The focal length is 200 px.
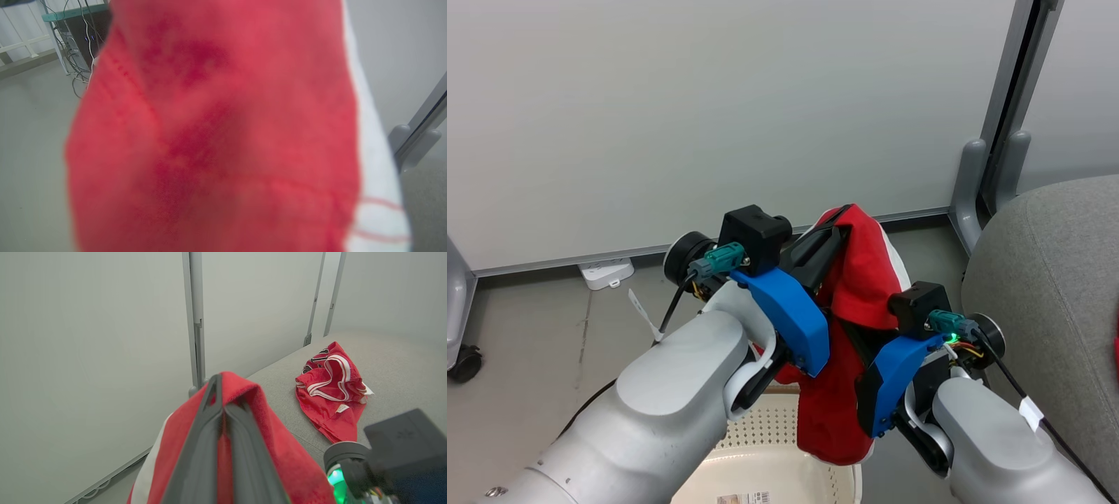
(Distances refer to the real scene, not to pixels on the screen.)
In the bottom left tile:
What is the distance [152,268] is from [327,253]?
3.956ft

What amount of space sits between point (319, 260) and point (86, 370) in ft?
4.712

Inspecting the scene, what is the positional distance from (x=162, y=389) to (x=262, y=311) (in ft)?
2.042

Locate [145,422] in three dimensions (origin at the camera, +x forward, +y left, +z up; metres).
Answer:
(0.685, 0.267, -0.151)

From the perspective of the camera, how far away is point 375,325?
1152 mm

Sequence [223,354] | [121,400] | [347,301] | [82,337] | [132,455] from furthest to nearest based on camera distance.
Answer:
[347,301] → [223,354] → [132,455] → [121,400] → [82,337]

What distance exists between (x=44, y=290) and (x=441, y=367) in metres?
1.188

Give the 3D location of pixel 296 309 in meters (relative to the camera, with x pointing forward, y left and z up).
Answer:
(1.226, -0.470, 0.443)

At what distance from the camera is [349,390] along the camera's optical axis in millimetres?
438

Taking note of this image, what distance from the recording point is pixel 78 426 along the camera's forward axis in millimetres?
529

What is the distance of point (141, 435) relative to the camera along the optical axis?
69.1 centimetres

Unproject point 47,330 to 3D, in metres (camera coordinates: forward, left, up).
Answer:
(0.411, 0.377, 0.101)

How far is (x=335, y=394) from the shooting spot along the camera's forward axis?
18.03 inches

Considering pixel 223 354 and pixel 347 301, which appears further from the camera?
pixel 347 301

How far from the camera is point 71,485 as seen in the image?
56.6cm

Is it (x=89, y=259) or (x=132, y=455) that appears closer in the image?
(x=89, y=259)

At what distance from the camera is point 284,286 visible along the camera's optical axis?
1.037 m

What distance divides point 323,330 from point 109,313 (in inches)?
56.56

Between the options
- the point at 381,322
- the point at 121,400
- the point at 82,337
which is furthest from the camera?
the point at 381,322

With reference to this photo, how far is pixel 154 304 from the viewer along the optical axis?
567 millimetres

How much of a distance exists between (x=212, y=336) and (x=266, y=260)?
44.1 centimetres

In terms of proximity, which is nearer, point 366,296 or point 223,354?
point 223,354

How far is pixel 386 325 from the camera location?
110.5cm
